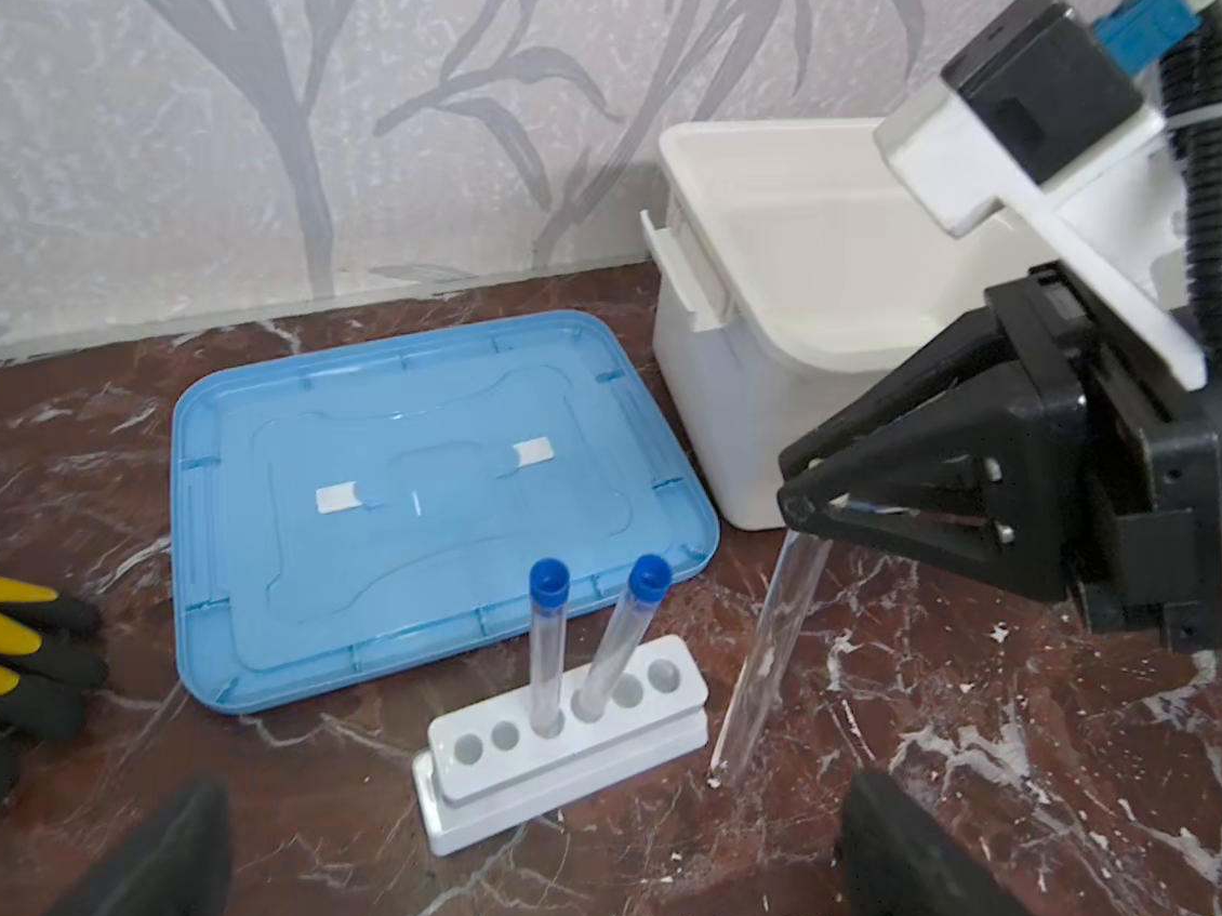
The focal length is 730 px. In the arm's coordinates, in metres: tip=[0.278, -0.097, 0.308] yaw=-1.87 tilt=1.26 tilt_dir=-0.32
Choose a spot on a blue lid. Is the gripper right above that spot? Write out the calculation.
Blue lid: pixel (384, 472)
Going straight down, the gripper lands: below the picture
Error right in the picture ≈ -0.076 m
Error up in the picture ≈ 0.294 m
Picture right, in the arm's axes = (cos(yaw), sin(yaw)) = (cos(-1.87), sin(-1.87)) = (-0.295, -0.956)
Picture up, in the arm's axes = (-sin(yaw), cos(yaw)) = (0.956, -0.295)
Move = error right · picture right + error up · picture up = -0.076 · (-0.295, -0.956) + 0.294 · (0.956, -0.295) = (0.303, -0.014) m
New position = tip + move = (0.278, -0.097) + (0.303, -0.014) = (0.581, -0.111) m
Distance to move = √(0.303² + (-0.014)²) = 0.303 m
Lined up (within 0.02 m)? 0.303 ≥ 0.02, so no
